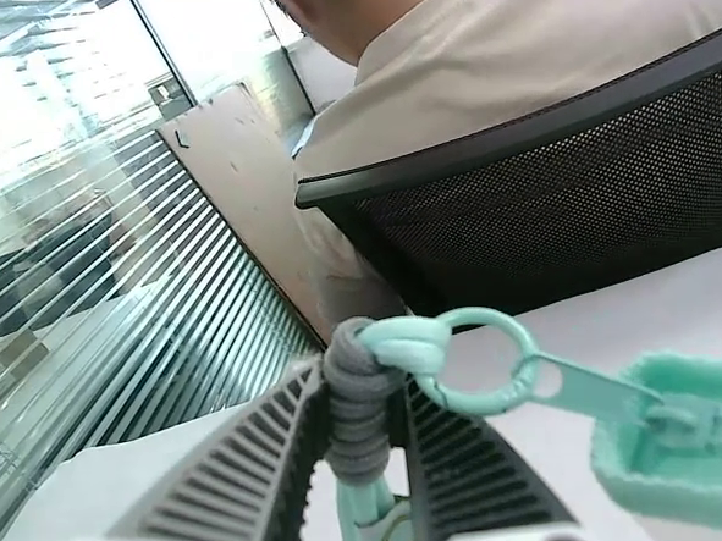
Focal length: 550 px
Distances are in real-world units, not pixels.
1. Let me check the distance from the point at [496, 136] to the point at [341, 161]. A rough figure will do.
14 cm
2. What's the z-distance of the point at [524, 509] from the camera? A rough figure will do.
8 cm
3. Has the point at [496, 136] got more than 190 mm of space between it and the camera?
Yes
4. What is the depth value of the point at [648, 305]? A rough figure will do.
42 cm
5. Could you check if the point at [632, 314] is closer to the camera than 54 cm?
Yes
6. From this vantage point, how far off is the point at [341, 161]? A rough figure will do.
49 cm
